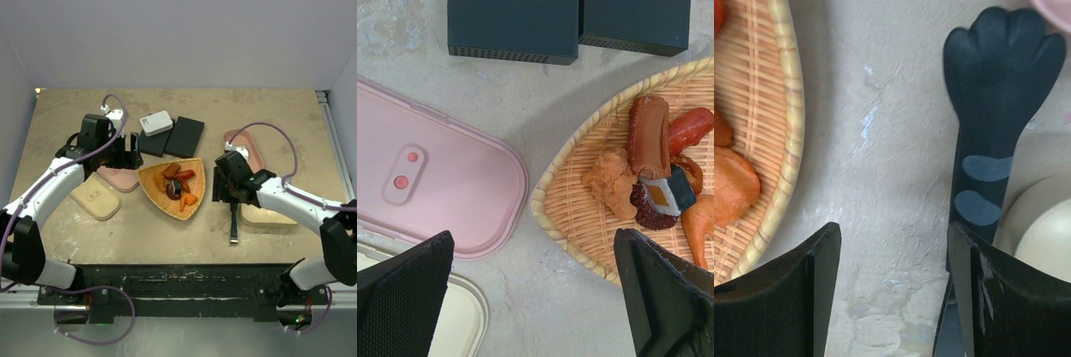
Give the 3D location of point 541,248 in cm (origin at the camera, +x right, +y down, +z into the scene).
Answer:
(0.6, 6.2, 28.3)

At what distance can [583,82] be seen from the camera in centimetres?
28.2

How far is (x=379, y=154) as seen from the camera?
0.25 meters

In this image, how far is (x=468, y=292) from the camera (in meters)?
0.27

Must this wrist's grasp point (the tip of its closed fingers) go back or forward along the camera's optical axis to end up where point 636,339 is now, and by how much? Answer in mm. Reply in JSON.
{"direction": "back", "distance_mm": 34}

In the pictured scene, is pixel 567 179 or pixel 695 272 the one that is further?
pixel 567 179

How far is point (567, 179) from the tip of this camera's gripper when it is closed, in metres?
0.10

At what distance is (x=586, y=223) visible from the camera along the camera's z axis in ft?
0.86

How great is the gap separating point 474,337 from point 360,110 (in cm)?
20.3

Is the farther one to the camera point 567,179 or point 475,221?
point 475,221

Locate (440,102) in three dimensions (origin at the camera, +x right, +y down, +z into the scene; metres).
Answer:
(-0.075, -0.060, 0.259)

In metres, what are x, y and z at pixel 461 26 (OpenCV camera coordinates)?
(-0.053, -0.110, 0.235)

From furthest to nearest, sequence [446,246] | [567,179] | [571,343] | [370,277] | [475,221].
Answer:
1. [571,343]
2. [475,221]
3. [567,179]
4. [446,246]
5. [370,277]

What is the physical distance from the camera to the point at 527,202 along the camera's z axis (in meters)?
0.28

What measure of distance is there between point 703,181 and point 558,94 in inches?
6.48

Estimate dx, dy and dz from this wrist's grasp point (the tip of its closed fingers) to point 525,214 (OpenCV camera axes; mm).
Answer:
(-10, 5, 130)

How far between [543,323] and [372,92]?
0.778 ft

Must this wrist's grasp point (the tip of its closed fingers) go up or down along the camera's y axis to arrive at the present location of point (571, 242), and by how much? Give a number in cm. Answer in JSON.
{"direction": "down", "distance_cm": 2.1}

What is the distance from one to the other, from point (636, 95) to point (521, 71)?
0.10 metres

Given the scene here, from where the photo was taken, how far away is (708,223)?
282mm

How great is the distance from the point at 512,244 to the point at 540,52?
0.524ft

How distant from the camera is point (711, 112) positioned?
28.6 cm

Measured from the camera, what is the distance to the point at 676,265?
96mm

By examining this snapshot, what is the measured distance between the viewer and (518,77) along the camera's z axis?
270mm

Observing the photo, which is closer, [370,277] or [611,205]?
[370,277]

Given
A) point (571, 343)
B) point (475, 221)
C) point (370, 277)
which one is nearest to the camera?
point (370, 277)

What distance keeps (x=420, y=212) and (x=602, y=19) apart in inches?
8.34
